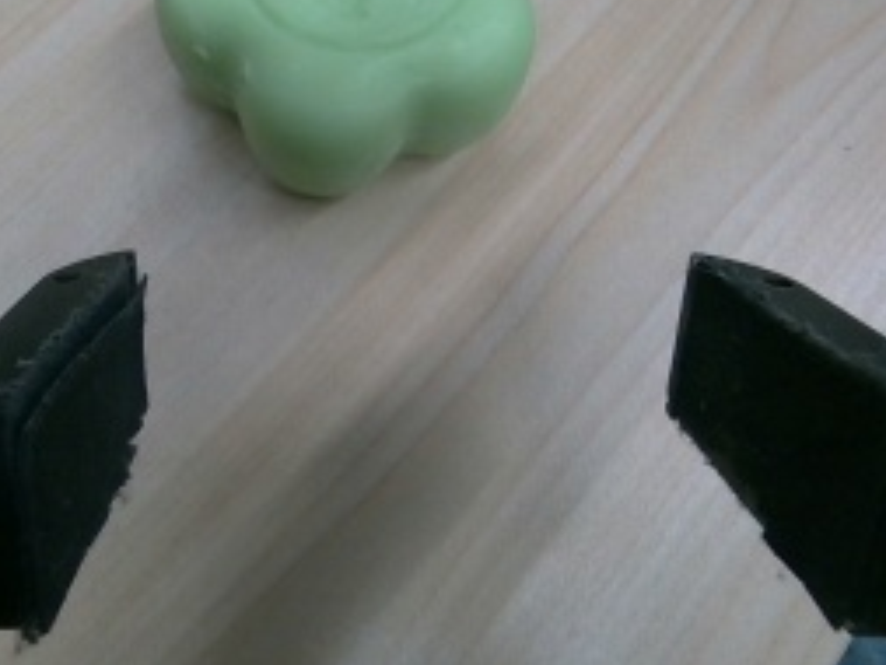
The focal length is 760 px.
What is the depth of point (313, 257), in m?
0.14
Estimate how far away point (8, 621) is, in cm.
6.8
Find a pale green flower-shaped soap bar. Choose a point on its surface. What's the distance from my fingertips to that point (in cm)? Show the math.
Where the fingertips would meet: pixel (412, 295), depth ≈ 11.2 cm
Pale green flower-shaped soap bar: pixel (344, 15), depth ≈ 11.7 cm
Ahead = object depth - fingertip depth = 11.7 - 11.2 = 0.5 cm
Right of the fingertips ≈ -1.0 cm
Down from the fingertips ≈ -4.3 cm
Straight-line distance = √(ahead² + right² + down²) = √(0.5² + (-1.0)² + (-4.3)²) = 4.4 cm
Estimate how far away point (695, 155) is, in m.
0.15
